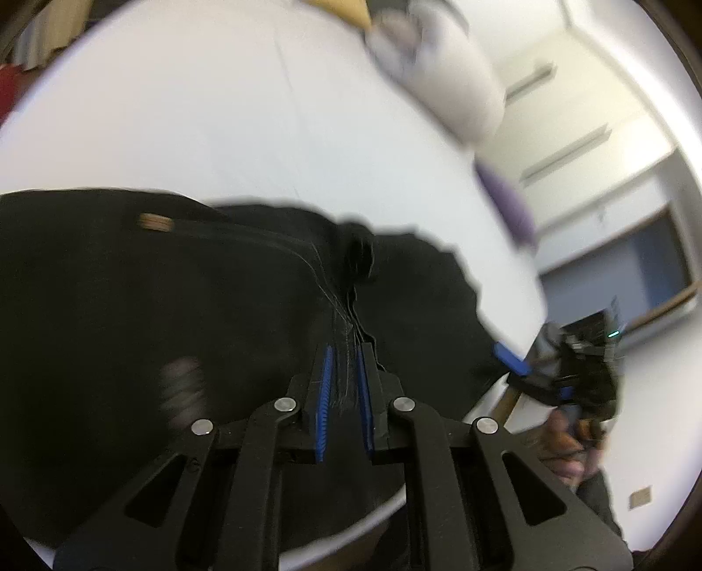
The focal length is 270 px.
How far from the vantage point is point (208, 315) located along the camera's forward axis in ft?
0.47

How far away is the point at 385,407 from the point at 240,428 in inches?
1.78

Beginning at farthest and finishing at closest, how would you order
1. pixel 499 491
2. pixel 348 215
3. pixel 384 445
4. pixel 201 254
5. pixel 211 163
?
pixel 348 215
pixel 211 163
pixel 201 254
pixel 384 445
pixel 499 491

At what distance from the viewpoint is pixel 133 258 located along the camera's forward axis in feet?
0.41

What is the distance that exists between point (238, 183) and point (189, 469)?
261mm

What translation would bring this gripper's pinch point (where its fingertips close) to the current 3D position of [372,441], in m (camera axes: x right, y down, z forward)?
(0.007, 0.009, -0.065)

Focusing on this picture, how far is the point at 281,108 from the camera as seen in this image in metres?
0.34

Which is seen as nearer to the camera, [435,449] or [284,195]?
[435,449]

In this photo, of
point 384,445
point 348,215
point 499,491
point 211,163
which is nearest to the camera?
point 499,491

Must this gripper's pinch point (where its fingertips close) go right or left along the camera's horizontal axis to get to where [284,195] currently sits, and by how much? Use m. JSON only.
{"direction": "left", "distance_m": 0.070}

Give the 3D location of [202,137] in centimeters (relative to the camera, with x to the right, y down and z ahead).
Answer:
(-16.2, -16.0, 23.7)

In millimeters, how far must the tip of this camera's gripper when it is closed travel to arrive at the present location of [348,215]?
244

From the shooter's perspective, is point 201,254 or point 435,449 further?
point 201,254

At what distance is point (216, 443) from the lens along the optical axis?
0.06m

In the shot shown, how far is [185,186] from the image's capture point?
0.21 meters

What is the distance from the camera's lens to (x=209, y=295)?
0.478 ft

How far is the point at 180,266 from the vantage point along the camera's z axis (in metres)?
0.14

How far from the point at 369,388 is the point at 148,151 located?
0.28m

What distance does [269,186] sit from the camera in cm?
27.4

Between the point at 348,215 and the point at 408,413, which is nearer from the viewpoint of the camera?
the point at 408,413

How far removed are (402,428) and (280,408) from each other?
0.04 meters

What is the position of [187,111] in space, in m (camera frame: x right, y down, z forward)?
(-0.192, -0.204, 0.233)

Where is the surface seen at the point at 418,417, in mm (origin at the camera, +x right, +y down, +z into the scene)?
(21, 39, 70)

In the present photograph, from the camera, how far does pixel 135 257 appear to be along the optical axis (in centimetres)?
12.5

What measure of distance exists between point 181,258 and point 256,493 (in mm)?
141

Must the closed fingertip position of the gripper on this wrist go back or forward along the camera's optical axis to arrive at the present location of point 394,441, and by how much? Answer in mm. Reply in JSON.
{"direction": "back", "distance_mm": 66}
